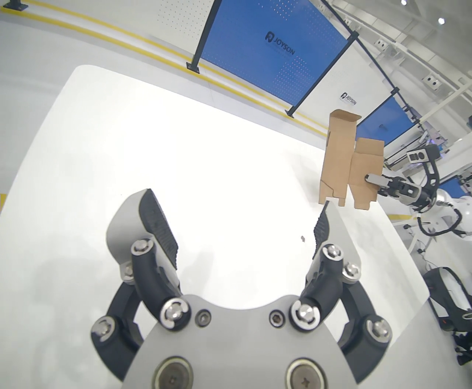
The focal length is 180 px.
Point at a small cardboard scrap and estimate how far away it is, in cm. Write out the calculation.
Location: (344, 166)
Edges: (324, 155), (382, 164)
Span in pixels = sqrt((382 - 324)**2 + (164 - 155)**2) = 59 px
Actual span ~ 14.6 cm
Depth = focal length * actual span / span in pixels = 180 * 14.6 / 59 = 44.5 cm
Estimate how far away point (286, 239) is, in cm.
32.5
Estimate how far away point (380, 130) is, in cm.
325.7
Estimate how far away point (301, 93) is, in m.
2.305
